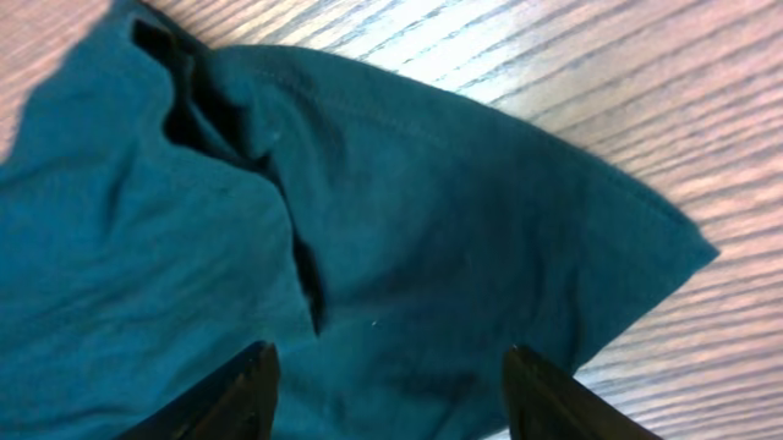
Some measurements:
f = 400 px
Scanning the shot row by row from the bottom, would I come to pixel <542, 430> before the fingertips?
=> yes
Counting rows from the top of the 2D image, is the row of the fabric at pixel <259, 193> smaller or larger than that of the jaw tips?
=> smaller
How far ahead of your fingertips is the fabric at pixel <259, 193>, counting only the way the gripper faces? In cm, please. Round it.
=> 9
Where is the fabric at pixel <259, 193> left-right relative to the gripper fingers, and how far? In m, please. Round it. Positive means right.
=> -0.06
